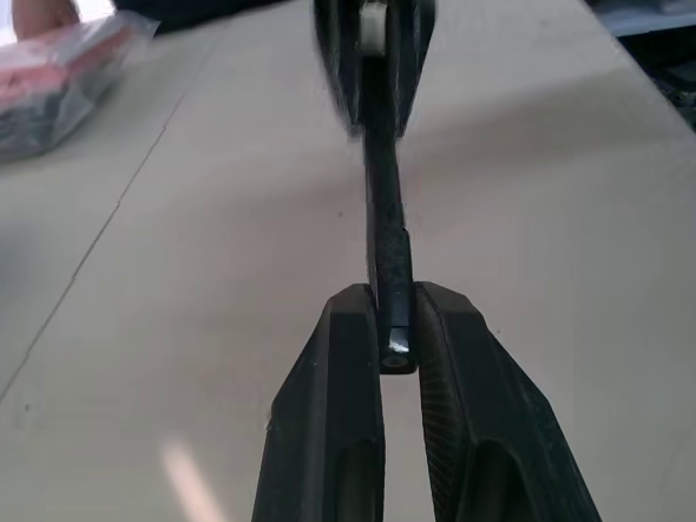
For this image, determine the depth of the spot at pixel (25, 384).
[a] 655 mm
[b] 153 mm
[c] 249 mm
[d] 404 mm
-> c
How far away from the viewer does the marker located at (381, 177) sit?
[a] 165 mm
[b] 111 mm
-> b
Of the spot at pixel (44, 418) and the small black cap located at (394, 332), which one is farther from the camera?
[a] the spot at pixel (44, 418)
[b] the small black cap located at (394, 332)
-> a
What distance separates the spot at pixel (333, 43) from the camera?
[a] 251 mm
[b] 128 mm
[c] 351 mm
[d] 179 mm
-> b
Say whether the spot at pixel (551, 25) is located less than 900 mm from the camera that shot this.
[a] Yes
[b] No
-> a
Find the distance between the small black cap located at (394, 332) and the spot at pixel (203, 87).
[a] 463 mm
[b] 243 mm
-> a
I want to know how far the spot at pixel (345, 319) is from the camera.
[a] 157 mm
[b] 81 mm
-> b
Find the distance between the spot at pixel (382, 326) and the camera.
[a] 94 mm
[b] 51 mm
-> a
